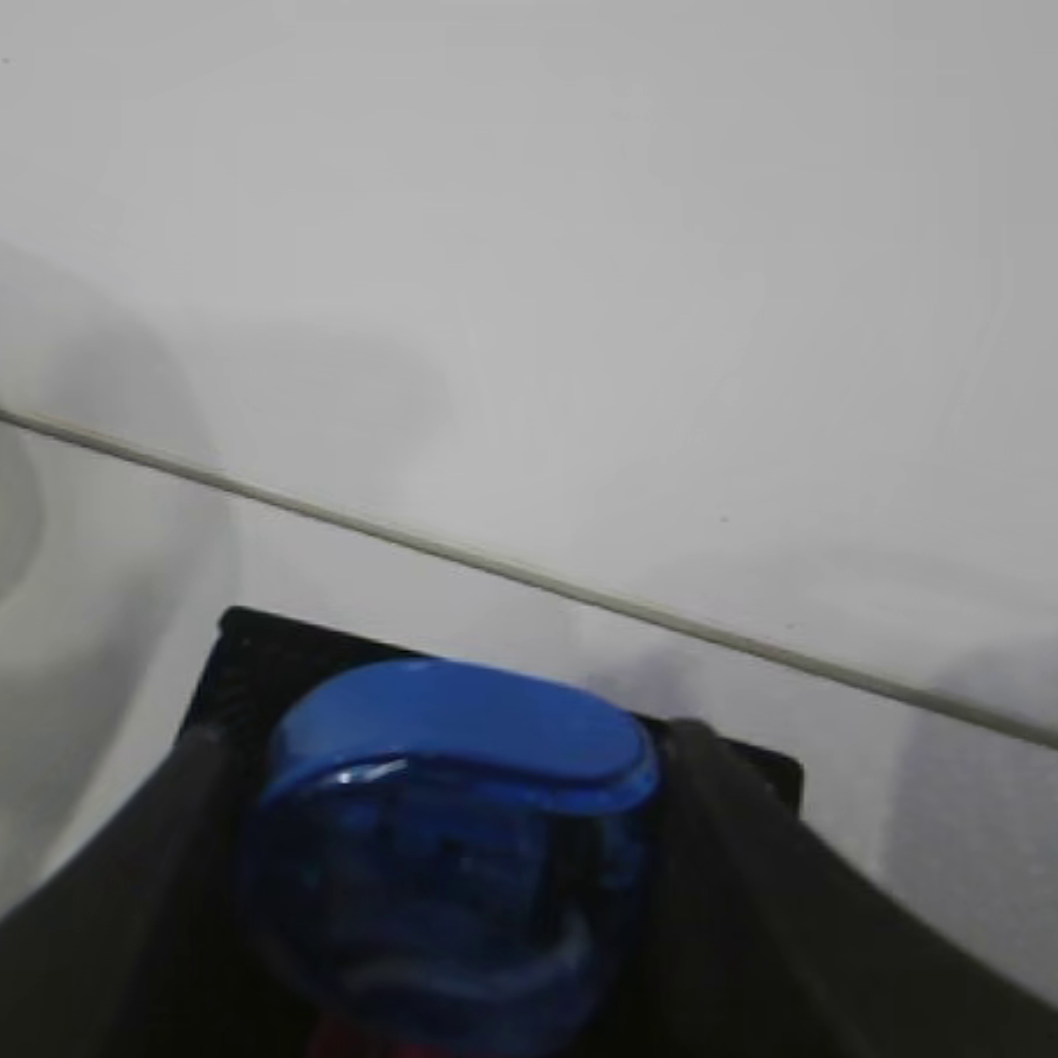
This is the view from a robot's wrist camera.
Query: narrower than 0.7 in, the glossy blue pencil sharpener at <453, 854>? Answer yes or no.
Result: No
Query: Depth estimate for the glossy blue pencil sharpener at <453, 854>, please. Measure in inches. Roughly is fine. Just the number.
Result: 4
